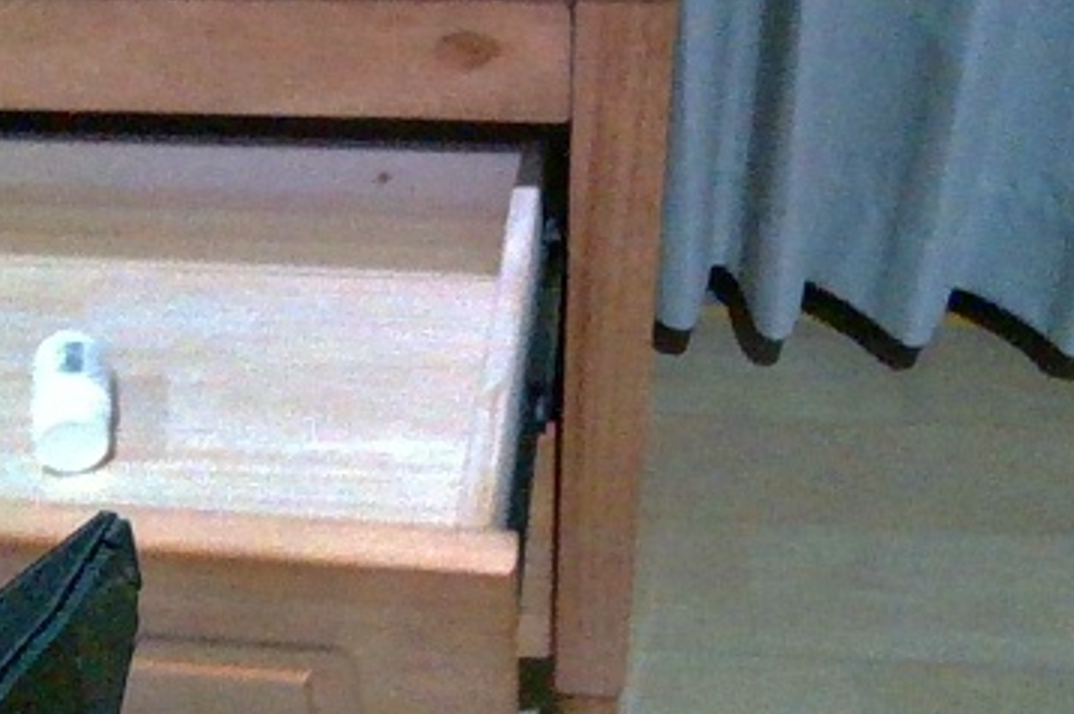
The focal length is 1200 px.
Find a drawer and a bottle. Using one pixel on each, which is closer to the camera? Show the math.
Drawer: at (310, 670), depth ≈ 30.5 cm
Bottle: at (76, 400), depth ≈ 40.1 cm
Comparison: 30.5 < 40.1
Closer: drawer
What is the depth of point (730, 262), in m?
1.07
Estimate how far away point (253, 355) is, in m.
0.47
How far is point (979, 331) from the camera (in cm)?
111.8
